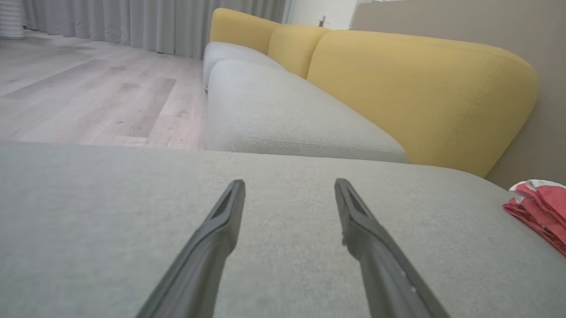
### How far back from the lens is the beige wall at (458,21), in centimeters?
around 93.1 cm

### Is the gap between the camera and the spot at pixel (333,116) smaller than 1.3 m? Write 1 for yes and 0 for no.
1

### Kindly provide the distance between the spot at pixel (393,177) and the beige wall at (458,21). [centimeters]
around 98.5 cm

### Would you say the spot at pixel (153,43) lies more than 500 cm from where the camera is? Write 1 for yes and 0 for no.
0

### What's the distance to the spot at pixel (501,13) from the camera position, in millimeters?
around 780 mm

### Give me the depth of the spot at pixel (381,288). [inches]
around 2.5 in

